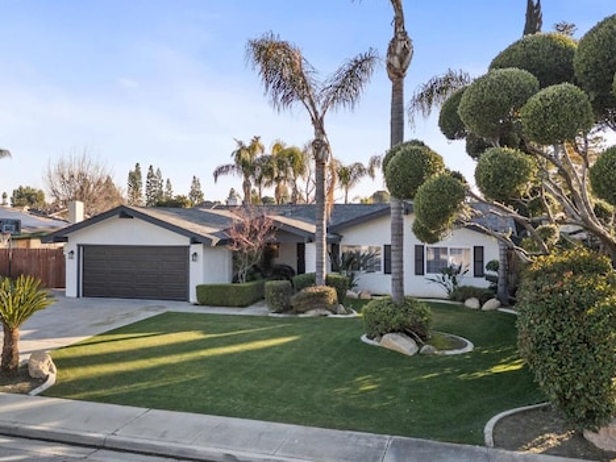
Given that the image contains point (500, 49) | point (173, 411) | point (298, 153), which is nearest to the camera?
point (173, 411)

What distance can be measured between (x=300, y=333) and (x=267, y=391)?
4.32m

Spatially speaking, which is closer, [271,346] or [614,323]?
[614,323]

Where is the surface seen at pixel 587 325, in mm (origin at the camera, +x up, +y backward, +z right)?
(-1236, -6743, 3660)

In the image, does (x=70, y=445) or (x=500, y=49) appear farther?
(x=500, y=49)

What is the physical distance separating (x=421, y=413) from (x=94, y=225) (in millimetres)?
15404

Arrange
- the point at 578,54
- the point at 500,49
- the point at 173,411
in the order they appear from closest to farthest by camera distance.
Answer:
the point at 173,411 → the point at 578,54 → the point at 500,49

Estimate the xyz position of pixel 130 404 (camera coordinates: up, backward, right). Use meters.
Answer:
(-2.90, -8.03, -2.97)

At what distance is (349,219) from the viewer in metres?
22.6

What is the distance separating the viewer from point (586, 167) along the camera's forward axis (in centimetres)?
917

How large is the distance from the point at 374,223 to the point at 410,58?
10.5m

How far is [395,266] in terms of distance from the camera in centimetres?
1199

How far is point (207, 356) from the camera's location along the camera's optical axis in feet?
35.3

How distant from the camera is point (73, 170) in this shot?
40.1 metres

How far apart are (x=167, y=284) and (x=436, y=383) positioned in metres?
12.2

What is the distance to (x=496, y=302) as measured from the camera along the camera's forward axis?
17404mm

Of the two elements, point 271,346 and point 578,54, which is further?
point 271,346

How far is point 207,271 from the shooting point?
18.4 m

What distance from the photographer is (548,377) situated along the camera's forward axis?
699cm

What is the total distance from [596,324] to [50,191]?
44054 mm

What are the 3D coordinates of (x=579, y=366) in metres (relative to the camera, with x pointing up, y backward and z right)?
(-1.77, -6.76, 3.55)

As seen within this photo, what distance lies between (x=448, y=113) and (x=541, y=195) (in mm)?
2746

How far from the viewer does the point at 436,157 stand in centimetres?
1017
